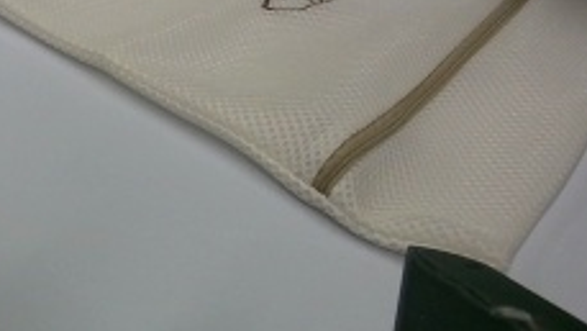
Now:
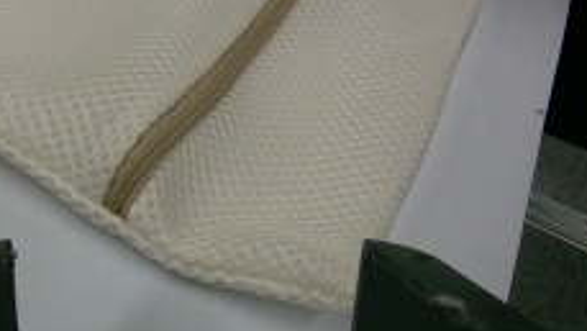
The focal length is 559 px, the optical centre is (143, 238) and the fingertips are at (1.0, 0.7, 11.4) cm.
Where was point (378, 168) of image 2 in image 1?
[522, 187]
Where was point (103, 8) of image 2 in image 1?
[315, 60]
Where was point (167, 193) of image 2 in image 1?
[361, 181]
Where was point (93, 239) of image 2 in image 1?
[300, 211]
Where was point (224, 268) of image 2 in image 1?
[398, 235]
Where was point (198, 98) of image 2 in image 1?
[383, 125]
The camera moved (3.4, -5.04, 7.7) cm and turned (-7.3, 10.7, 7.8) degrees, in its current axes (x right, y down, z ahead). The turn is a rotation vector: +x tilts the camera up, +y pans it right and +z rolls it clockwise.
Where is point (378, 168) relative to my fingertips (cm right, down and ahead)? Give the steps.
Same point in image 1: (522, 187)
Lens distortion: small
Without the rotation = (522, 187) rotated by (7.3, -10.7, -7.8) degrees = (379, 82)
Parallax in y = 82 - 168 = -86 px
Pixels from centre = 82 - 238 = -156 px
Depth = (focal length · move down - pixels from centre · move ahead) / parallax = (559 · (-5.04) - (-156) · 7.7) / (-86) = (-2817.36 - (-1201.2)) / (-86) = -1616.16 / (-86) = 18.8 cm
Right of the camera = (x - centre x) · depth / focal length = (378 - 143) · 18.8 / 559 = 7.9 cm
Down from the camera = (y - centre y) · depth / focal length = (168 - 238) · 18.8 / 559 = -2.4 cm
From the fingertips = (right, down, depth) - fingertips = (7.9, -2.4, 18.8) - (1.0, 0.7, 11.4) = (6.9, -3.1, 7.4) cm
Between the fingers? no
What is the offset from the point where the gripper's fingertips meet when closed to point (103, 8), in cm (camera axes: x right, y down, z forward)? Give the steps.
Same point in image 1: (315, 60)
Lens distortion: small
Without the rotation = (315, 60) rotated by (7.3, -10.7, -7.8) degrees = (181, -30)
Parallax in x = 181 - 103 = 78 px
Pixels from centre = 181 - 143 = 38 px
Depth = (focal length · move right - pixels from centre · move ahead) / parallax = (559 · 3.4 - 38 · 7.7) / 78 = (1900.6 - 292.6) / 78 = 1608 / 78 = 20.6 cm
Right of the camera = (x - centre x) · depth / focal length = (103 - 143) · 20.6 / 559 = -1.5 cm
Down from the camera = (y - centre y) · depth / focal length = (8 - 238) · 20.6 / 559 = -8.5 cm
From the fingertips = (right, down, depth) - fingertips = (-1.5, -8.5, 20.6) - (1.0, 0.7, 11.4) = (-2.5, -9.2, 9.2) cm
Between the fingers? no
